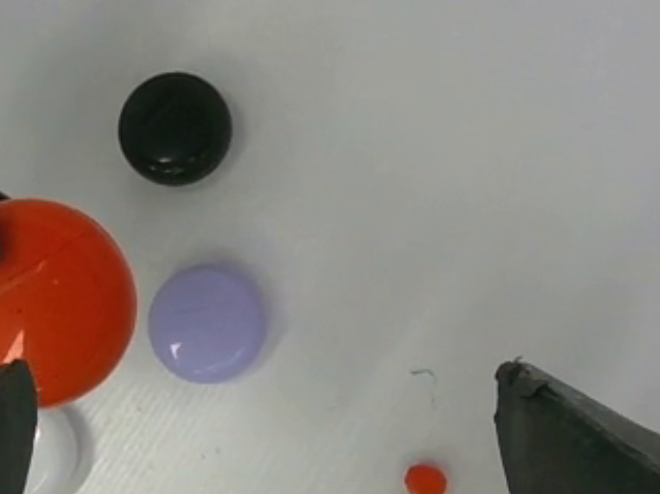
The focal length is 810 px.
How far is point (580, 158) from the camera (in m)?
0.335
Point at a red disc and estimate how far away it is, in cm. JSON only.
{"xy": [55, 306], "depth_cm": 17.6}
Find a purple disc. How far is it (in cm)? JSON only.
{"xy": [206, 314], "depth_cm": 32.7}
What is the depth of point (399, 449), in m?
0.330
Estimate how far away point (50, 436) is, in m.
0.334
